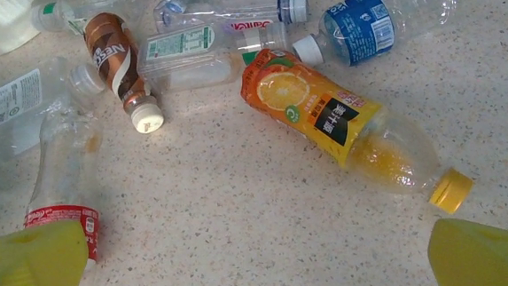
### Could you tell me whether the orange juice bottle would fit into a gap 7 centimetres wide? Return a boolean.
True

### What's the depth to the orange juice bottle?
26.1 centimetres.

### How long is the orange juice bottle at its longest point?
20.0 centimetres.

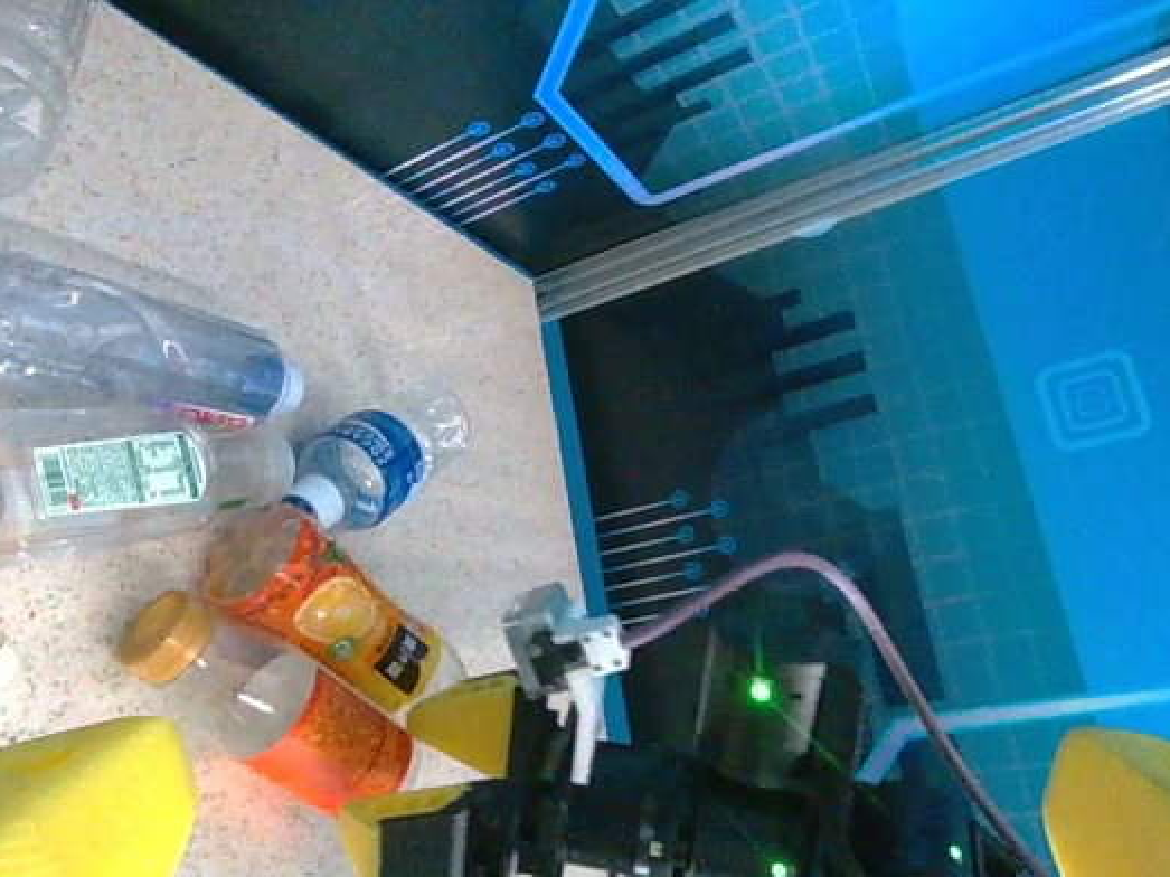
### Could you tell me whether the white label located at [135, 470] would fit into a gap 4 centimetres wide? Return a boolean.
True

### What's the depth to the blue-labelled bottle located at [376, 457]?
50.1 centimetres.

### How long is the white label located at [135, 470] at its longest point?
7.2 centimetres.

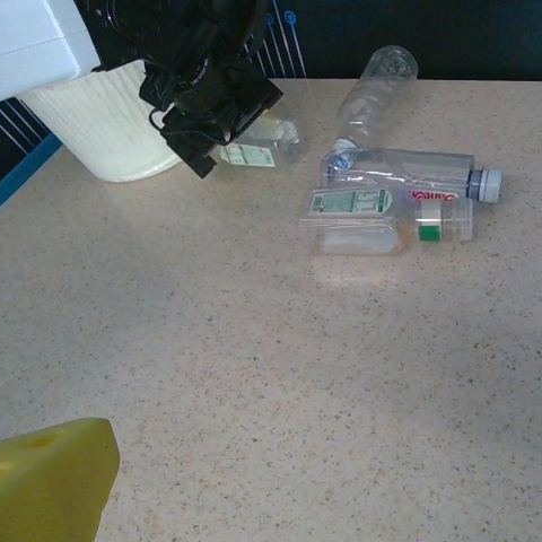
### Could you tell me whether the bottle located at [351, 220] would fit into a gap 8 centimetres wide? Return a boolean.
True

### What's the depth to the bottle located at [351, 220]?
40.9 centimetres.

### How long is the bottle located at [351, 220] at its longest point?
15.5 centimetres.

